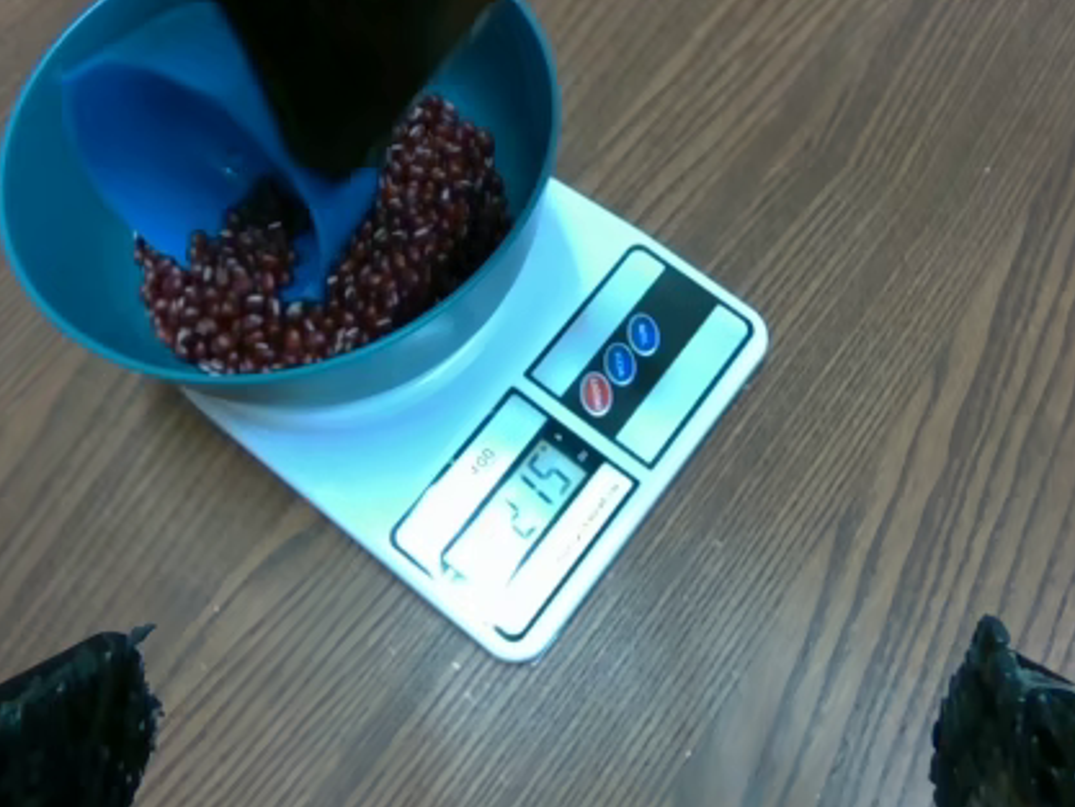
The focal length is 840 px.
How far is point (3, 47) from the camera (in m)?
0.404
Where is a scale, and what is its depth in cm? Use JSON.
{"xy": [491, 473], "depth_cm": 28.3}
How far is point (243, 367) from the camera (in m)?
0.269
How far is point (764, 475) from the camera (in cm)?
29.7
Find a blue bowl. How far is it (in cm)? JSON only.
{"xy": [68, 238], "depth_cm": 25.8}
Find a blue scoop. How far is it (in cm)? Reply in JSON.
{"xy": [171, 122], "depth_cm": 25.1}
